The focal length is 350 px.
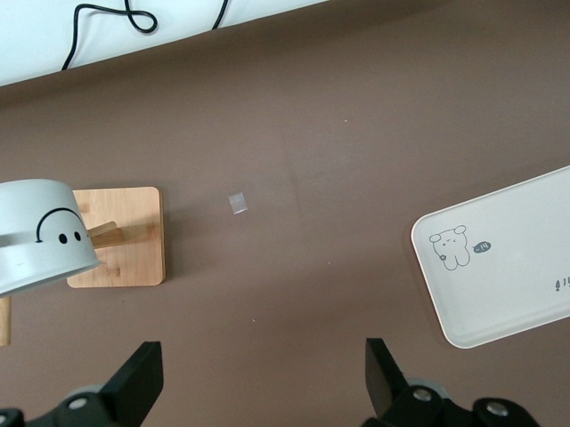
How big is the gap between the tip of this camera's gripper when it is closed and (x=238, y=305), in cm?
40.9

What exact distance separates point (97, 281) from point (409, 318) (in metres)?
0.506

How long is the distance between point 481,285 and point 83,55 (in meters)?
0.755

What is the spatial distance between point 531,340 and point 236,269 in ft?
1.567

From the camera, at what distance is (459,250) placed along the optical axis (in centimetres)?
54.0

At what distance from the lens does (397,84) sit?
1.804 ft

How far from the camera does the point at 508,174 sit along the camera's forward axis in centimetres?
54.0

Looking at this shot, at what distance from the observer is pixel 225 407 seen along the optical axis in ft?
1.829

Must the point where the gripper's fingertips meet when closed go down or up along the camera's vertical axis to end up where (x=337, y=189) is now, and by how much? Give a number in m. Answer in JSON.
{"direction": "up", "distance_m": 0.106}

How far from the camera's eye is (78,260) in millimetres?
305

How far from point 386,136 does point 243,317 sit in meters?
0.371

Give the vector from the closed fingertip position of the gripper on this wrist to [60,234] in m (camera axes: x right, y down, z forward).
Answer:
(-0.187, -0.048, 0.132)

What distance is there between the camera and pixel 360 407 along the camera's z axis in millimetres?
547

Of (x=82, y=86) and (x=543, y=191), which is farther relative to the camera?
(x=82, y=86)

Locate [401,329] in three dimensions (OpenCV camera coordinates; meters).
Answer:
(0.180, 0.178, 0.546)

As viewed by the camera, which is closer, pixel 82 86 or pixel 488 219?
pixel 488 219

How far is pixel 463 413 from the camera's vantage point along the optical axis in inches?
4.02

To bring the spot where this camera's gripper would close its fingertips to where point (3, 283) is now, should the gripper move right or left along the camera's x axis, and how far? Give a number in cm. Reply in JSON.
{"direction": "left", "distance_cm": 21.6}

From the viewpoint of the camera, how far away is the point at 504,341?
538 mm

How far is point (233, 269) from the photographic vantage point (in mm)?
560

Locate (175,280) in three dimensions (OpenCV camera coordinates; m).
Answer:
(-0.183, 0.104, 0.564)

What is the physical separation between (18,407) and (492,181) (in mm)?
856

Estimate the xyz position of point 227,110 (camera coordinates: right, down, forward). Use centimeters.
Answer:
(-9.8, -17.4, 56.2)

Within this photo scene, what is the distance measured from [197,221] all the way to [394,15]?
46.0cm
